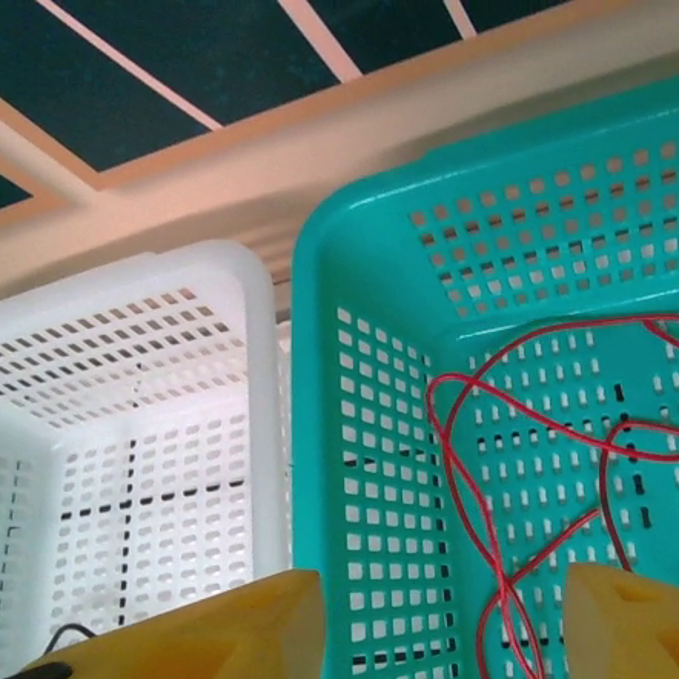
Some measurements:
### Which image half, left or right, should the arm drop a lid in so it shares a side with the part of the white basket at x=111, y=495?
left

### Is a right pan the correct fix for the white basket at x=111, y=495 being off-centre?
no

